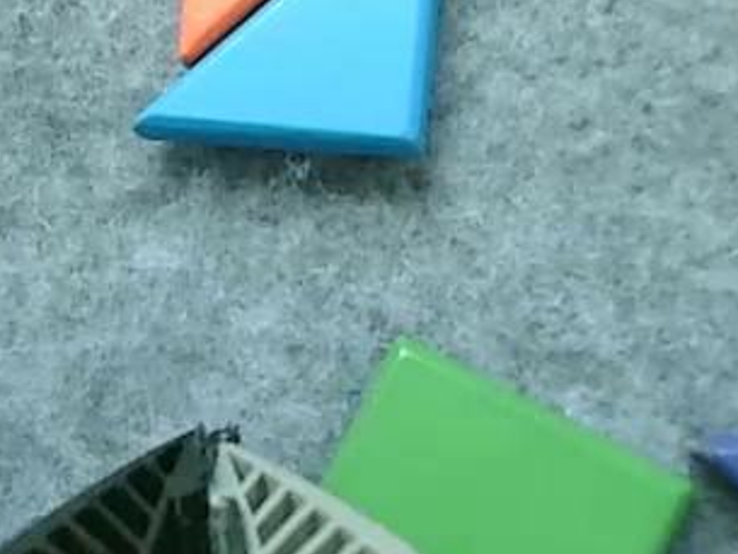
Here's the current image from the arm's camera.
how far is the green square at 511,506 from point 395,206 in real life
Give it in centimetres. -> Straight line: 3.8 cm.
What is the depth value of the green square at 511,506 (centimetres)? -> 12.1 cm, roughly.
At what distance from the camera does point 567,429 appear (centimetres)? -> Estimated at 12.1 cm.
